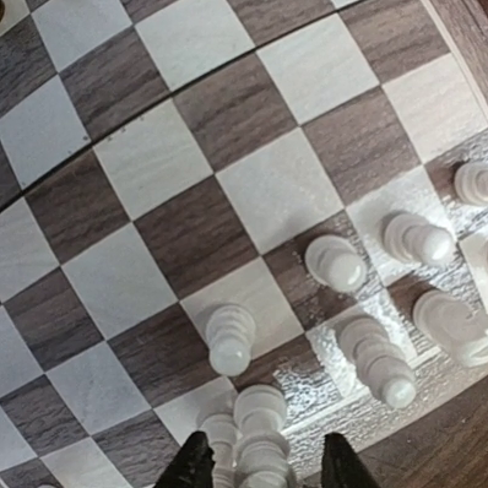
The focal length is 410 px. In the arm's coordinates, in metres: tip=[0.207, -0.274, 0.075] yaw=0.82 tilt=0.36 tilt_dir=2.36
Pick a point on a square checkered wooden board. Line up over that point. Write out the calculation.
Square checkered wooden board: pixel (125, 161)
Where the gripper would land: (268, 451)
Offset right in the image ≈ -0.046 m
Offset up in the image ≈ 0.075 m
Image right, in the arm's axes = (cos(yaw), sin(yaw)) = (cos(0.82), sin(0.82)) = (0.682, 0.731)
Image up, in the arm's axes = (-sin(yaw), cos(yaw)) = (-0.731, 0.682)
Move = offset right × image right + offset up × image up = -0.046 × (0.682, 0.731) + 0.075 × (-0.731, 0.682) = (-0.086, 0.018) m
Goal = tip + move = (0.207, -0.274) + (-0.086, 0.018) = (0.121, -0.256) m
Distance to move = √((-0.086)² + 0.018²) = 0.088 m
Lined up before moving (within 0.02 m)? 0.088 ≥ 0.02, so no
